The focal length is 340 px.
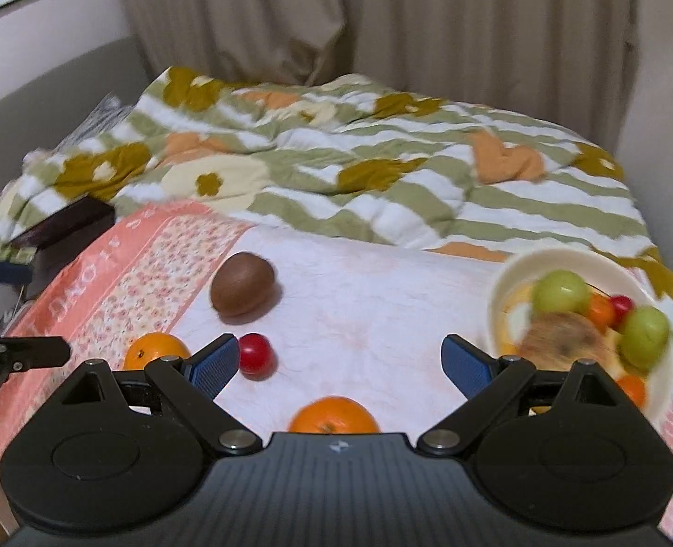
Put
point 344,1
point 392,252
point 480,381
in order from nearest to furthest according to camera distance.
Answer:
point 480,381 → point 392,252 → point 344,1

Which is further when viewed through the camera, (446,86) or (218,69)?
(218,69)

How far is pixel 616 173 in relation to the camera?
0.745m

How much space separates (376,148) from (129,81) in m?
1.282

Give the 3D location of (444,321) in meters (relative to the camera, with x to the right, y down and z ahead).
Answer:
(0.091, 0.041, 0.282)

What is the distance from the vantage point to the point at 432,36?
1044mm

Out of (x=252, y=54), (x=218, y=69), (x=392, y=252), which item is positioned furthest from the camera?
(x=218, y=69)

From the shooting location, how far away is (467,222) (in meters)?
0.656

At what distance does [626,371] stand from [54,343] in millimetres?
417

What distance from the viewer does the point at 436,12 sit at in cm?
96.4

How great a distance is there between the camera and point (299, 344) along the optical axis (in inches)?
10.92

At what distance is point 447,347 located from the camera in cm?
12.8

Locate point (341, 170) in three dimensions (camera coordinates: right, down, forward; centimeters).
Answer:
(1.1, -23.4, 76.6)

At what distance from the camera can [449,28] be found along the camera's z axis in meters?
0.997

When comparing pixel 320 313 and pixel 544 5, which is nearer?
pixel 320 313

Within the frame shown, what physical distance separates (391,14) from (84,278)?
128.2 centimetres

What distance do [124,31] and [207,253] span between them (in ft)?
5.409

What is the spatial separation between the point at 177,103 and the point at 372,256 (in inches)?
39.49

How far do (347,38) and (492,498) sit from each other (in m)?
1.425

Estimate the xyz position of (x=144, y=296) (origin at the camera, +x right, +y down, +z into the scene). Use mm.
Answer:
(-198, 26, 321)

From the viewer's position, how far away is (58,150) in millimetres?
932

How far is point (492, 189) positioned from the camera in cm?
72.8

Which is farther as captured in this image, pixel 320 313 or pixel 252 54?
pixel 252 54
